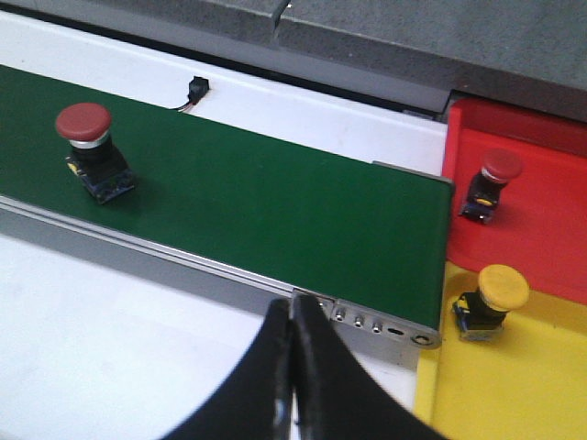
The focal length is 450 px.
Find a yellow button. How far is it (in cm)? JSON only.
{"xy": [504, 288], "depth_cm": 34.6}
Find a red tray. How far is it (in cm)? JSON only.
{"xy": [535, 234], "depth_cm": 47.4}
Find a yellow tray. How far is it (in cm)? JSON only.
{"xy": [516, 385], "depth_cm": 37.5}
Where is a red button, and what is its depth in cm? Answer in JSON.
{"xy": [84, 121], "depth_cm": 33.6}
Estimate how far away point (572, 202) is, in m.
0.504
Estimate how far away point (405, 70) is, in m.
0.529
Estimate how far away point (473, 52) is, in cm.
51.0
